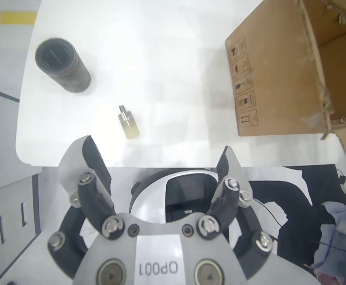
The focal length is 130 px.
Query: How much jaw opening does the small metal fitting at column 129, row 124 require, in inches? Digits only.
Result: 1.0
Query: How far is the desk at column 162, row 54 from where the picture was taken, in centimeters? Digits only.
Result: 26.2
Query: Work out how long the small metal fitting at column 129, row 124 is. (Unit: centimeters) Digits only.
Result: 6.2
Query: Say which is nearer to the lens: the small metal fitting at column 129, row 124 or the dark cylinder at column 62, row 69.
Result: dark cylinder
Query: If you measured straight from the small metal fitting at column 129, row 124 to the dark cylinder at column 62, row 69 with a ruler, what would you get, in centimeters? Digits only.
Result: 11.7
